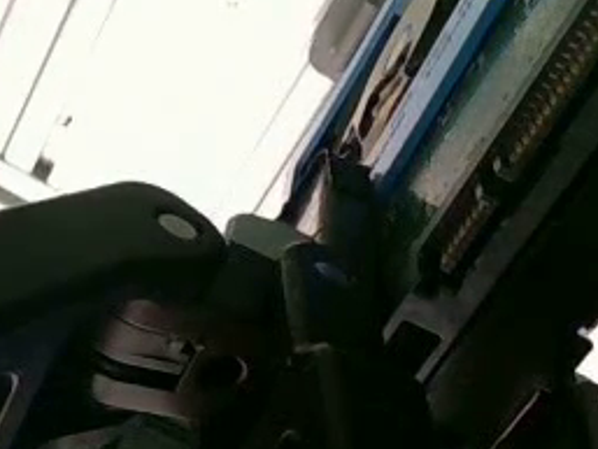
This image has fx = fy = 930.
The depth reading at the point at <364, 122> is 200 millimeters.
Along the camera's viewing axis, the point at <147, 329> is 108 millimeters out.
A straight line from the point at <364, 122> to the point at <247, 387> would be 97 millimeters long.
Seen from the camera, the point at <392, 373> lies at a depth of 97 millimeters.
